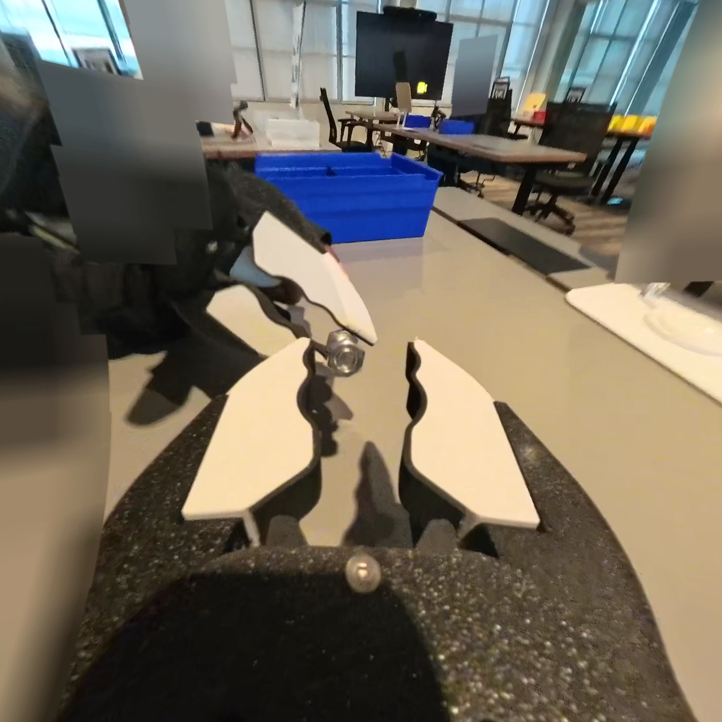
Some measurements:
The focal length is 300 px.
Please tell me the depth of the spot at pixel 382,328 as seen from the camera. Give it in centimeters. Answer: about 33.7 cm
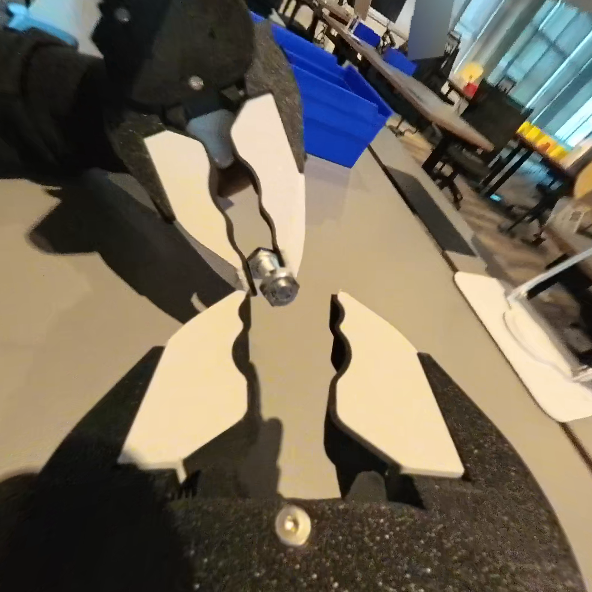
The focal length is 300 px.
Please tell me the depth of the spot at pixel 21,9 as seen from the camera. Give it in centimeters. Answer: about 105.4 cm
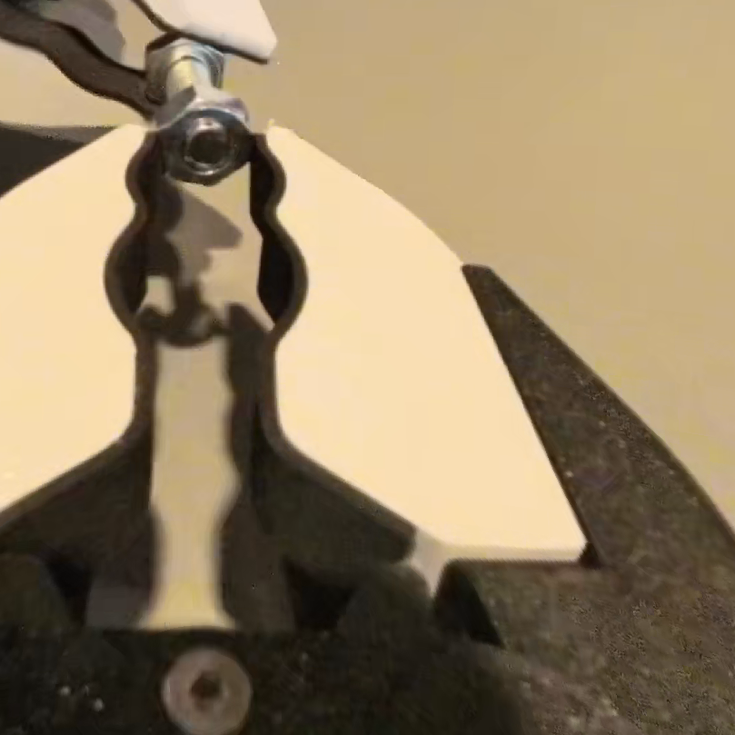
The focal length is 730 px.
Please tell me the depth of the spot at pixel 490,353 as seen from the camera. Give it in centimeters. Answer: about 8.6 cm
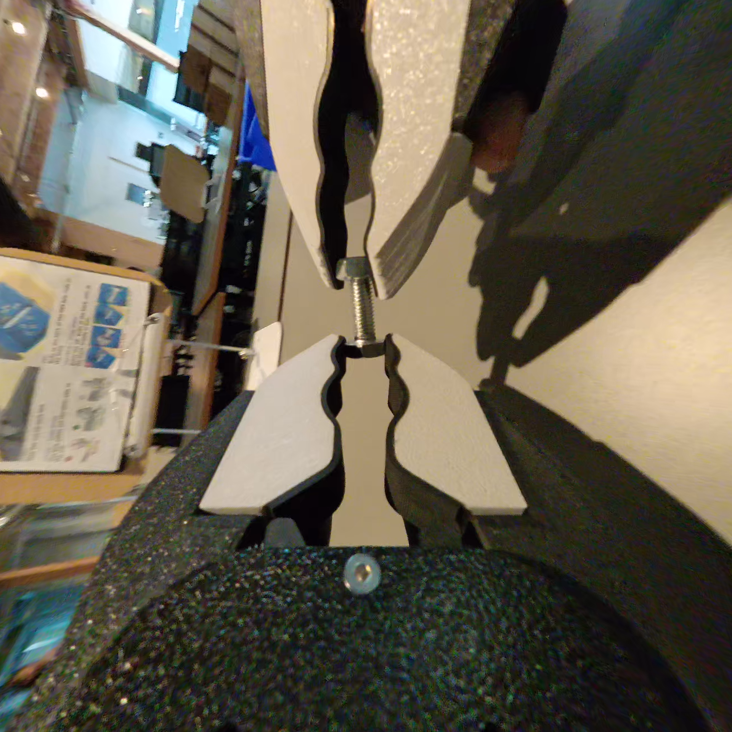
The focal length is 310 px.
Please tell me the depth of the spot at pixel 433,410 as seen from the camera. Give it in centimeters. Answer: about 9.0 cm
